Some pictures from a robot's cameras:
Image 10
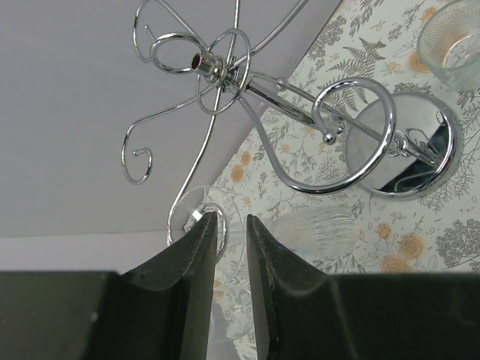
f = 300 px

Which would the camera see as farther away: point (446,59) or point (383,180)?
Point (383,180)
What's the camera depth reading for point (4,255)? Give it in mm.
Around 533 mm
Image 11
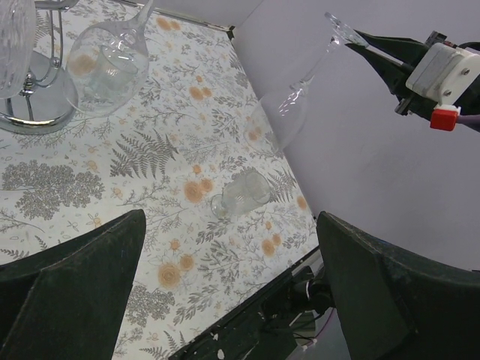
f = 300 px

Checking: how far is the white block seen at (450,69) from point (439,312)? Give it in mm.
Around 262 mm
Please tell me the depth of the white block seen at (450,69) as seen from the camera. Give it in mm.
Around 246 mm
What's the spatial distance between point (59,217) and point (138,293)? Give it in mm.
Around 159 mm
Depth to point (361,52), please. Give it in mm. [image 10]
Around 472 mm
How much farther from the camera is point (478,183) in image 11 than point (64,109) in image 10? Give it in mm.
170 mm
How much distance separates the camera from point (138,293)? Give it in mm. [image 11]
Around 444 mm
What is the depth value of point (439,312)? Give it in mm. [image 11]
Around 61 mm
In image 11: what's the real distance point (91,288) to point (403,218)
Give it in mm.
Around 789 mm
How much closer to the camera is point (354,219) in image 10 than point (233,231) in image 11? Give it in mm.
161 mm
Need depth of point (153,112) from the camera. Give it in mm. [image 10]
Around 517 mm
